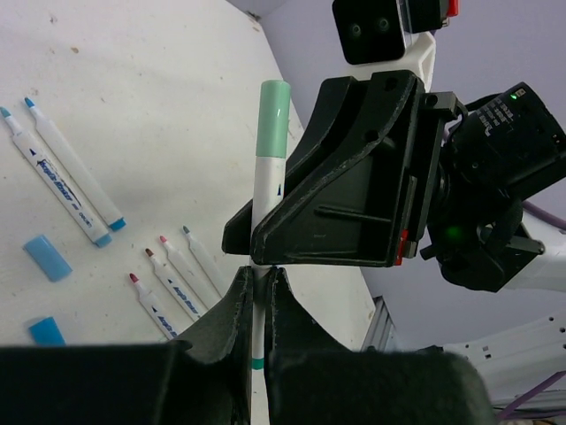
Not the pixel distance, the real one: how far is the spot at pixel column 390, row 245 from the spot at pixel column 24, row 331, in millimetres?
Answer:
213
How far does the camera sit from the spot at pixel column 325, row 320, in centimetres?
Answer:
54.4
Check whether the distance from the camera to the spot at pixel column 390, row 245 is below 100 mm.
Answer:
no
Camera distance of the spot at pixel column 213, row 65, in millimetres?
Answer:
514
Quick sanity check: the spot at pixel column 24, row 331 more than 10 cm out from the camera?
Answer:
yes
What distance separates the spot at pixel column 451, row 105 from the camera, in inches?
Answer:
6.8
